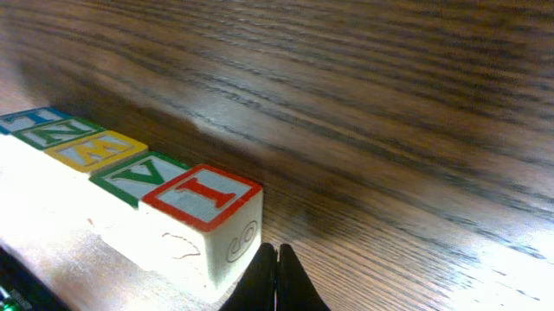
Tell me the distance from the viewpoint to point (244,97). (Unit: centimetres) about 8.9cm
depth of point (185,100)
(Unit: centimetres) about 10.3cm
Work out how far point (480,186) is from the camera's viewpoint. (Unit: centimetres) about 6.4cm
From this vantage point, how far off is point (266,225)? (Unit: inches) about 4.2in
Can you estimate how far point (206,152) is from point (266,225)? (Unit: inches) about 1.4in
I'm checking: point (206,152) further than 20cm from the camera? nope
